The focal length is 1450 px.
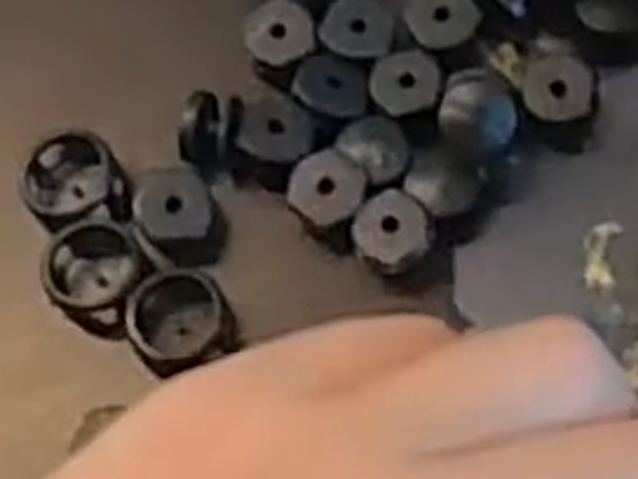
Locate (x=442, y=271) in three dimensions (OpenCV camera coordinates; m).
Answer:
(0.021, 0.005, 0.249)

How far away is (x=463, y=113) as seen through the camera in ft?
0.802

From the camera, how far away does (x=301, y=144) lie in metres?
0.253

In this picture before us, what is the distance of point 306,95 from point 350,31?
1.5 centimetres

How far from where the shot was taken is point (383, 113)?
25.5cm

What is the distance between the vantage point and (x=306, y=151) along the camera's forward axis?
0.253 meters

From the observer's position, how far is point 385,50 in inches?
10.21

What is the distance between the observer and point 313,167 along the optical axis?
252 mm

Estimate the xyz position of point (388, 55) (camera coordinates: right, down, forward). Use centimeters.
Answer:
(1.2, -3.3, 25.9)

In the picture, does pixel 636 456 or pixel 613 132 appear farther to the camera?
pixel 613 132

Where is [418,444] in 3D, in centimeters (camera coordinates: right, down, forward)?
(1.2, 2.6, 18.1)

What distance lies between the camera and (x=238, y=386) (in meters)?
0.200

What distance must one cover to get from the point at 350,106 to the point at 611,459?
0.094 m

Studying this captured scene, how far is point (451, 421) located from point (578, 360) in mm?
22

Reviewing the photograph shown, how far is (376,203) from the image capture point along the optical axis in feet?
0.815

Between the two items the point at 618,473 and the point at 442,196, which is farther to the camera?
the point at 442,196

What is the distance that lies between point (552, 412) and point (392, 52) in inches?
3.58

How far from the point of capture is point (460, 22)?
259mm

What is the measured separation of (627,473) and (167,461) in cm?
6.0

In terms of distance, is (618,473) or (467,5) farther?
(467,5)

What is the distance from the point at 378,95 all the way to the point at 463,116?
0.019 metres
